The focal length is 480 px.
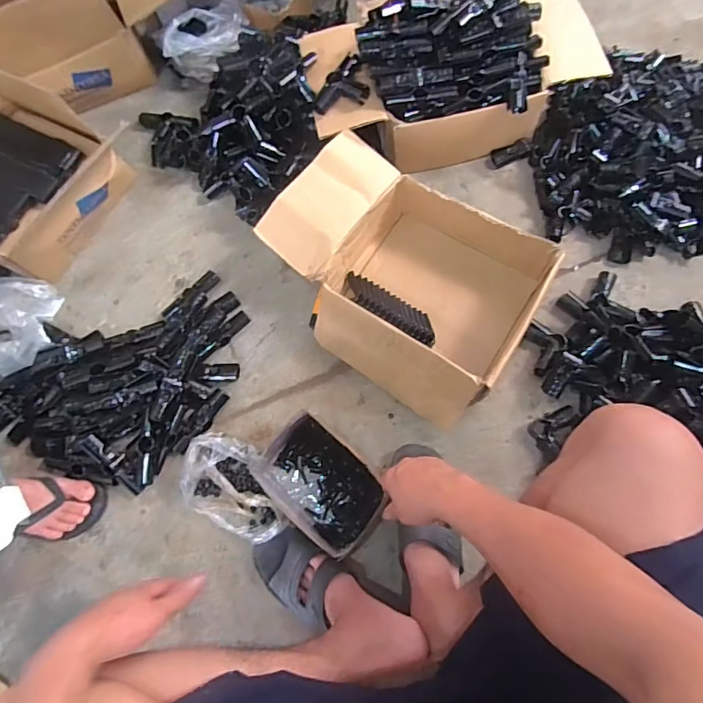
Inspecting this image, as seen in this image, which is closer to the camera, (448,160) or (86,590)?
(86,590)

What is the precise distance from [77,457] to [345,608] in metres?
0.552

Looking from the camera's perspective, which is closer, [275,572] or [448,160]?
[275,572]

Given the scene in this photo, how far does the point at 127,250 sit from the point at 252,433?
48.5 cm

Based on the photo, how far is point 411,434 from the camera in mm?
841

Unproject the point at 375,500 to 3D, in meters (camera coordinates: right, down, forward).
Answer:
(0.040, 0.243, 0.802)

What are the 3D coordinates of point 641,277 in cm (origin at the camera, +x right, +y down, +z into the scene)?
(55.6, -14.3, 89.5)

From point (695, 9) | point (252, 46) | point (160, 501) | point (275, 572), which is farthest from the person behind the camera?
point (695, 9)

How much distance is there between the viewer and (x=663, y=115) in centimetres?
91.4

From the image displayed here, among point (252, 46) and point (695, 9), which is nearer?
point (252, 46)

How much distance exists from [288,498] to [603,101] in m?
0.977

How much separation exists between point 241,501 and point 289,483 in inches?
3.42

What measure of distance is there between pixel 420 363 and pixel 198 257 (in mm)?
523

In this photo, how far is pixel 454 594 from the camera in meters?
0.662

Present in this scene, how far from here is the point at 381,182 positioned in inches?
33.38

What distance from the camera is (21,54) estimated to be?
97.1 centimetres

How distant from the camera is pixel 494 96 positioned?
0.892 metres

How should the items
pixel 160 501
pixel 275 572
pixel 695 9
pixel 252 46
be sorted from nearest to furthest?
1. pixel 275 572
2. pixel 160 501
3. pixel 252 46
4. pixel 695 9

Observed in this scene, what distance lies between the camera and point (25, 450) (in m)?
0.907

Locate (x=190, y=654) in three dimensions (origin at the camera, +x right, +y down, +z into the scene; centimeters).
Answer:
(-18.2, 34.2, 56.7)

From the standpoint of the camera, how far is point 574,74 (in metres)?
0.894

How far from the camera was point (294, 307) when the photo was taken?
0.934m

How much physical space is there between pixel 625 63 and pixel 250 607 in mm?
1353
